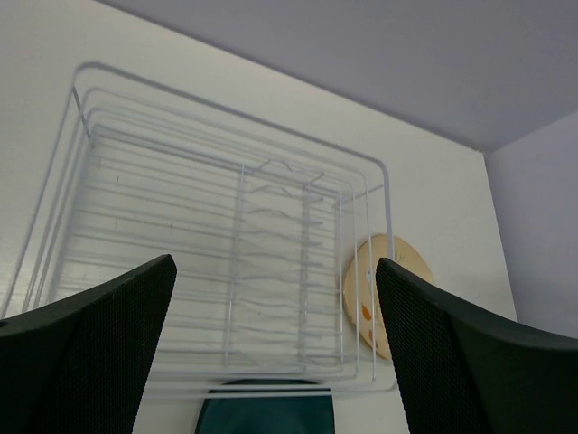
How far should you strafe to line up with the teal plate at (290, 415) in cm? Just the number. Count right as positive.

+0.9

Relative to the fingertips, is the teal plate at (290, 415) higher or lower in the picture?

lower

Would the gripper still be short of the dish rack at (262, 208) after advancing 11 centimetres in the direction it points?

yes

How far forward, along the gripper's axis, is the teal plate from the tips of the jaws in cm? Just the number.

0.9

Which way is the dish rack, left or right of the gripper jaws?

left

